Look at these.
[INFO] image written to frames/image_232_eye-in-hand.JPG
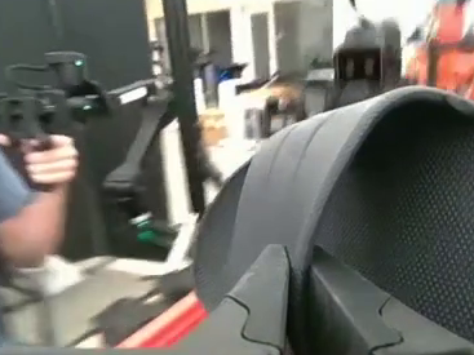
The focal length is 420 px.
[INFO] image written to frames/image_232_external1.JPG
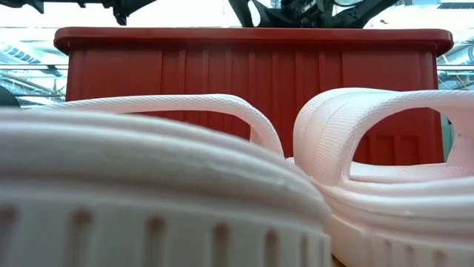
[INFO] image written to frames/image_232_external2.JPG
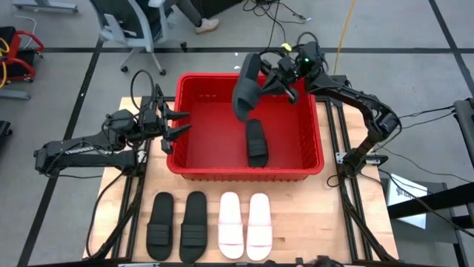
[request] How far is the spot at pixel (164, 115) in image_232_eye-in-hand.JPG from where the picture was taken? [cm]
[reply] About 77.5 centimetres.
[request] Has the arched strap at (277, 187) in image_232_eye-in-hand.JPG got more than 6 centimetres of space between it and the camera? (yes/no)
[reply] Yes.
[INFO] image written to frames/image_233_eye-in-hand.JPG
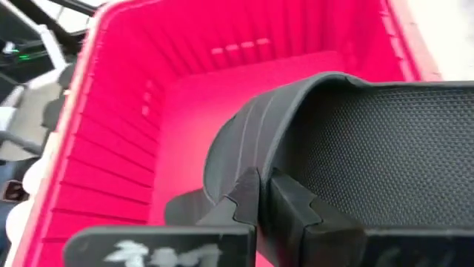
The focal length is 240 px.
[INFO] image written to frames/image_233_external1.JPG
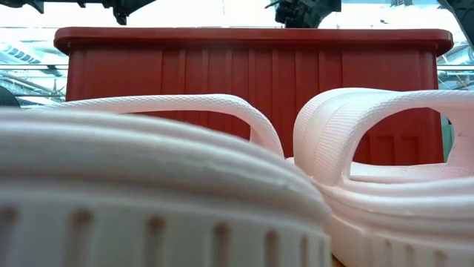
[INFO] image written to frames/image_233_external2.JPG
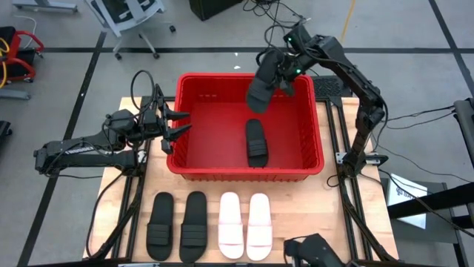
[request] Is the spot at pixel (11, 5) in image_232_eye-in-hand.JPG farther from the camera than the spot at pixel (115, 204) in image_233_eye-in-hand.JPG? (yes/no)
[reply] Yes.
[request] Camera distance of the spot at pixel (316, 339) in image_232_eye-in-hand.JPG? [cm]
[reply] About 8.7 centimetres.
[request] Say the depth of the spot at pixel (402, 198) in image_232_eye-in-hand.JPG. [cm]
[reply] About 15.5 centimetres.
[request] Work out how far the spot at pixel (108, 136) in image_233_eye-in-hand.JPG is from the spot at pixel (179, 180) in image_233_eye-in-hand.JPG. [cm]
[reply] About 15.1 centimetres.
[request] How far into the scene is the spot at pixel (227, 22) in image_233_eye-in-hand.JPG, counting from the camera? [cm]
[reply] About 42.7 centimetres.
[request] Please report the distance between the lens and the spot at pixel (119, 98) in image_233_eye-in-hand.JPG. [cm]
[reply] About 41.0 centimetres.
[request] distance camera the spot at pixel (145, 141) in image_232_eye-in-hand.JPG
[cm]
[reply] About 77.4 centimetres.
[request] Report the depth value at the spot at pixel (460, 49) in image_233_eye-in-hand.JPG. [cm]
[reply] About 44.2 centimetres.
